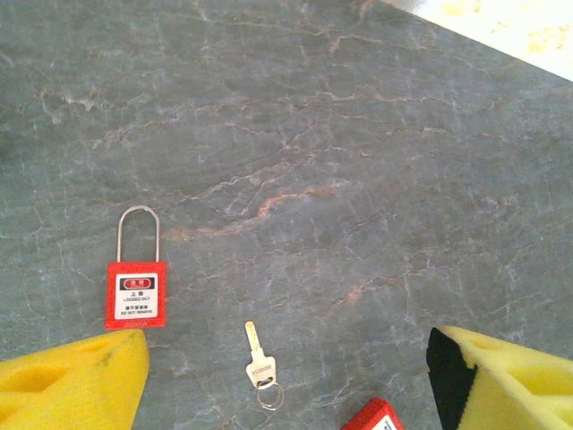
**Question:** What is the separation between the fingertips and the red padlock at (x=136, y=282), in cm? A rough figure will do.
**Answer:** 18 centimetres away.

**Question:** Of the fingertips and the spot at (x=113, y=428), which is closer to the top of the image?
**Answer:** The fingertips are nearer the top of the image than the spot at (x=113, y=428).

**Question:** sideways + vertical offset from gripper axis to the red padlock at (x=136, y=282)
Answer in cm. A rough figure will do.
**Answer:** Move 10 centimetres to the left and 8 centimetres down.

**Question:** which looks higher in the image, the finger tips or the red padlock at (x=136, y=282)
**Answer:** In the image, the red padlock at (x=136, y=282) appears higher than the finger tips.

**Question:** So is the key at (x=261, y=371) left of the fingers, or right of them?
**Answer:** That's left.

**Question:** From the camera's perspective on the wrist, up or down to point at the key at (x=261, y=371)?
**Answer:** Camera frame says down.

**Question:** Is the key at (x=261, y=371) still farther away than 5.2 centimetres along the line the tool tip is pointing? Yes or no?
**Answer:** yes

